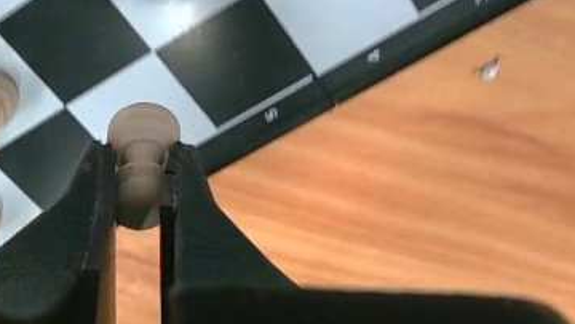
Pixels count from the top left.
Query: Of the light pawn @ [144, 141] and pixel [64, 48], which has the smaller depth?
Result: the light pawn @ [144, 141]
